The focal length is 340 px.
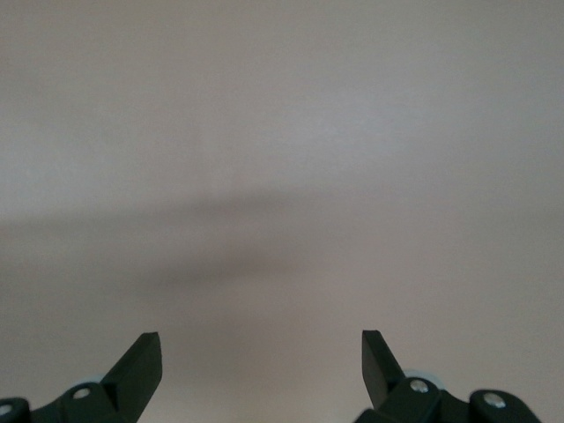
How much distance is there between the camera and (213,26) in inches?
19.10

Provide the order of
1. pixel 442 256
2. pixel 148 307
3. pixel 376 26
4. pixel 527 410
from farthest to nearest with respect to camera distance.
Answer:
pixel 148 307 → pixel 442 256 → pixel 376 26 → pixel 527 410

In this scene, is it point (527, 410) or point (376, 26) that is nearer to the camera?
point (527, 410)

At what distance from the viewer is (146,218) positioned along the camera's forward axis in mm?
531

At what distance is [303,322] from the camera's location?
54.4 cm

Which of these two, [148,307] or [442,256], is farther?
[148,307]

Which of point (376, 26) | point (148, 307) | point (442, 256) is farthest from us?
point (148, 307)

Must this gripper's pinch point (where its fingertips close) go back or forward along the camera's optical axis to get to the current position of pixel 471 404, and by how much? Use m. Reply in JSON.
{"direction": "back", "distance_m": 0.067}

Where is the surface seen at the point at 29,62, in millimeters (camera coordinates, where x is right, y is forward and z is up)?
(-381, 505, 225)

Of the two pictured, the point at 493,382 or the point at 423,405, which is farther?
the point at 493,382

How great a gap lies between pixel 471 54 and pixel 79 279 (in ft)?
2.251

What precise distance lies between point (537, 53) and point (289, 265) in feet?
1.516

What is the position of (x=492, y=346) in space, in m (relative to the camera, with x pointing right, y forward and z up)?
(0.329, 0.534, -0.212)

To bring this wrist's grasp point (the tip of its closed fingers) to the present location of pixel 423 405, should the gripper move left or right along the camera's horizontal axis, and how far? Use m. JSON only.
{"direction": "right", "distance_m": 0.050}

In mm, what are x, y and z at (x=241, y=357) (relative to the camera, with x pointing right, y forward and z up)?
(-70, 558, -237)

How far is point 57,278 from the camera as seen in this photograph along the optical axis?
1.810ft

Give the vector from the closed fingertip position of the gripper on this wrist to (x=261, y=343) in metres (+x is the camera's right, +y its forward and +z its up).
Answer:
(-0.027, 0.389, -0.152)

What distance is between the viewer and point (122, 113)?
509 millimetres

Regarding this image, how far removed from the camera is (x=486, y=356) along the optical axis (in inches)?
21.13

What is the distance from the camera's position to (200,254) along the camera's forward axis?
0.536m

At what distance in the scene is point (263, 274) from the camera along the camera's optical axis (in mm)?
536

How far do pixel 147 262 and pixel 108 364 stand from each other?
19.4 cm

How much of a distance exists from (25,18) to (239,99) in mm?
335

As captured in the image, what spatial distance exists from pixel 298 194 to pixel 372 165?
11.7cm

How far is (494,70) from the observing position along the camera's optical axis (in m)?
0.475

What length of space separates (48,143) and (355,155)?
47.0 centimetres

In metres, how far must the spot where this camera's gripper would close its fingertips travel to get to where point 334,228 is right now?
0.368
